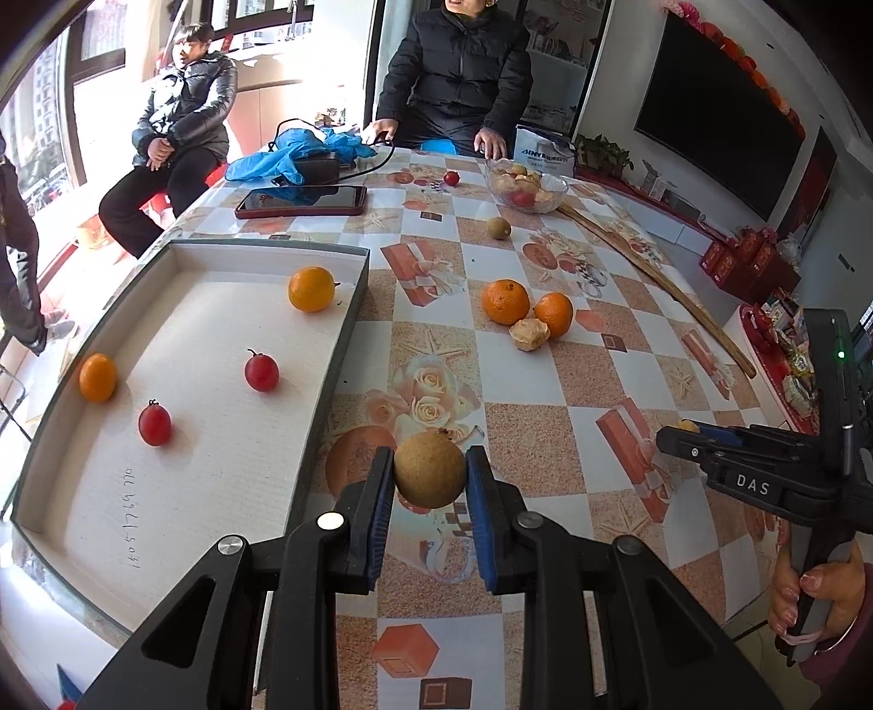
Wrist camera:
The kiwi @ (429,464) appears at a camera distance of 10.5 cm.
To grasp the kiwi @ (429,464), the gripper must open about 2.4 cm.
In this image, the depth of the red fruit @ (262,371) is roughly 18.4 cm.
Looking through the camera, the white tray @ (234,467) is about 16.1 cm away.
The distance from the camera to the phone @ (298,200) is 34.5 cm.
